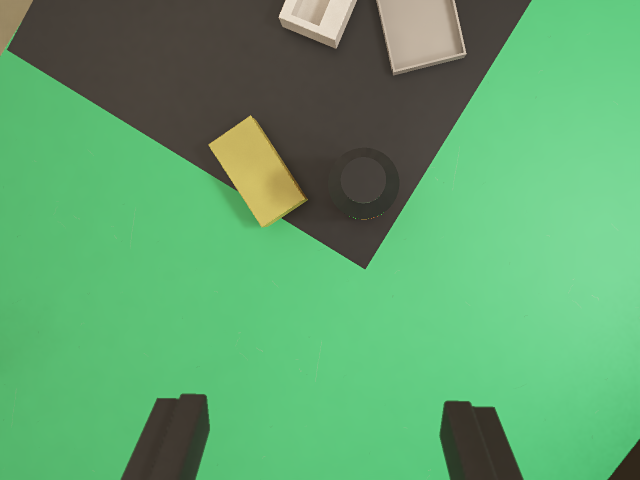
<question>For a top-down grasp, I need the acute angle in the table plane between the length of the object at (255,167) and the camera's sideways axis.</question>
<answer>57°.</answer>
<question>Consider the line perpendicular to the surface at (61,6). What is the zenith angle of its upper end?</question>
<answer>0°.</answer>
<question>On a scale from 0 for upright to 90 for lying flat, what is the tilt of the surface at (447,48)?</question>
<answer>90°.</answer>
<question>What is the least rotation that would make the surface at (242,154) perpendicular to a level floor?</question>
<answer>90°.</answer>
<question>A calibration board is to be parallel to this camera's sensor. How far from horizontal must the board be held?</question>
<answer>5°.</answer>
